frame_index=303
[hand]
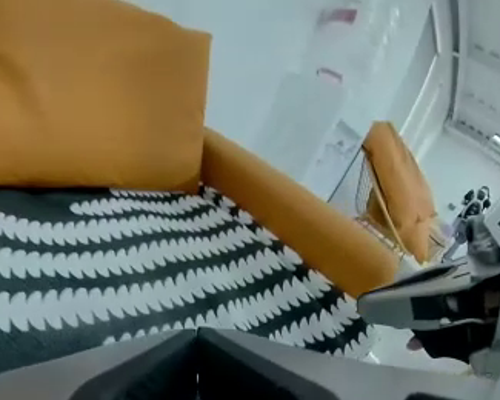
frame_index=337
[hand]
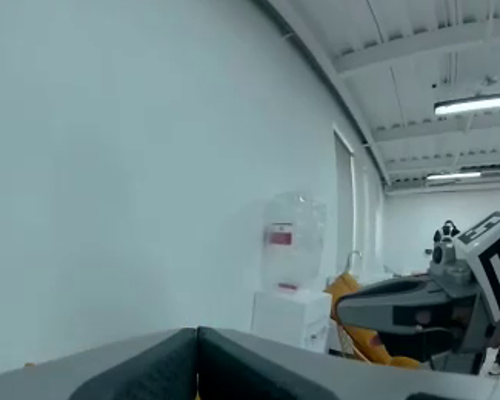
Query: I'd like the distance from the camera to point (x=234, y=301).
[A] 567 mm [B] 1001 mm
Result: B
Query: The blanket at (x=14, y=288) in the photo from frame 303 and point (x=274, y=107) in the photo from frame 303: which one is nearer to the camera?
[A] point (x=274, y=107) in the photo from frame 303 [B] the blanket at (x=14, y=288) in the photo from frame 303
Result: B
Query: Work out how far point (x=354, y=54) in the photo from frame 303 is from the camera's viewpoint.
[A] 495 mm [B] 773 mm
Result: B
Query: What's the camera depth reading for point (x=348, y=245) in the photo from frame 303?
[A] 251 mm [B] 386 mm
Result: B
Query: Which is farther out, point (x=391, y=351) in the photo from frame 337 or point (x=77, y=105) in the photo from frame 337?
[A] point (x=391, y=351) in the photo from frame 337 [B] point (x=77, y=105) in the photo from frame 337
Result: B
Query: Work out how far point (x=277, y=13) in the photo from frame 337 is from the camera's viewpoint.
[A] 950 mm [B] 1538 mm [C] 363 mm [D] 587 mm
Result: B
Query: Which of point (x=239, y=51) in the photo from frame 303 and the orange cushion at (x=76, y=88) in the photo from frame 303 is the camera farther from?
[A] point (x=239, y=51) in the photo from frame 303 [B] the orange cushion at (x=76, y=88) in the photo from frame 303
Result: A
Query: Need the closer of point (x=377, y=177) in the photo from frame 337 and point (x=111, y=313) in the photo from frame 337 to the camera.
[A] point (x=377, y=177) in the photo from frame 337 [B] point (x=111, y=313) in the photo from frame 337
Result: B
